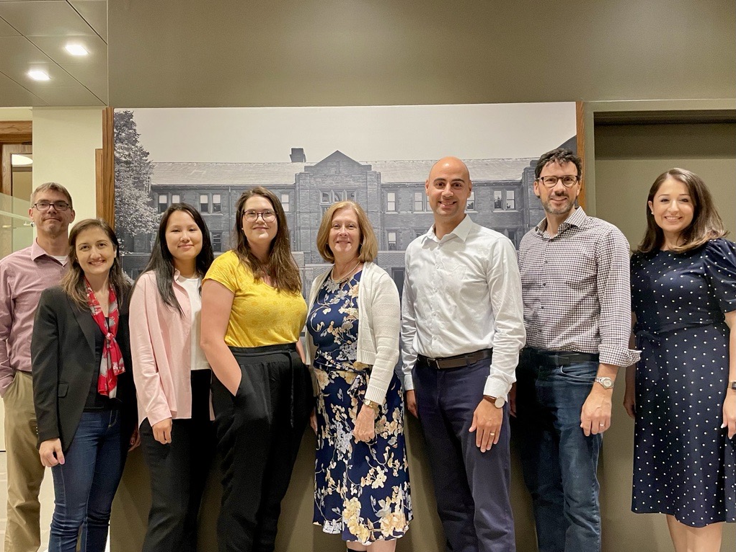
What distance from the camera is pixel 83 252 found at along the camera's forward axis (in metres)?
2.19

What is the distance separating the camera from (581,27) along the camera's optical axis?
270 centimetres

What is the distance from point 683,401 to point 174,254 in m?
2.23

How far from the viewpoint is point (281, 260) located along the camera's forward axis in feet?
7.39

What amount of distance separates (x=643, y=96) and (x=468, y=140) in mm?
985

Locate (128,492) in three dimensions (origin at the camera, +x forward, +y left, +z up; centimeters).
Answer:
(254, 120, -108)

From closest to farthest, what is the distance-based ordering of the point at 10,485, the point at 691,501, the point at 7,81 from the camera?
the point at 691,501 < the point at 10,485 < the point at 7,81

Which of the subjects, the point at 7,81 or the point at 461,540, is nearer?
the point at 461,540

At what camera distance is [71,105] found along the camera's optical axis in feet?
15.7

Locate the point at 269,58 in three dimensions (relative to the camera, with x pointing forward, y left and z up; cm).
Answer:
(267, 52, 114)

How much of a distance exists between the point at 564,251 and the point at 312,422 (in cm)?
137

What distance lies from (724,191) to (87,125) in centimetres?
511

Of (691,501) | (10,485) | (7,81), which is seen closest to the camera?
(691,501)

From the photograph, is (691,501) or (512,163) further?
(512,163)

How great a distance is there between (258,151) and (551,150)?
4.94ft

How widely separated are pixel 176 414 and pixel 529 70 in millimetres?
2426

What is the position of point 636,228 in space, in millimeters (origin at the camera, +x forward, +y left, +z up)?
(2822, -1490, 266)

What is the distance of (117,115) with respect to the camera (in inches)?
103

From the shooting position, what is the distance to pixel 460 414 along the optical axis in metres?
2.10

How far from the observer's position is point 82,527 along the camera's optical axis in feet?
7.31

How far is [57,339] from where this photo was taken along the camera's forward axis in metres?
2.13

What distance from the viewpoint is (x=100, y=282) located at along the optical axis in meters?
2.26

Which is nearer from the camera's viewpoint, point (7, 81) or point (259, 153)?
point (259, 153)
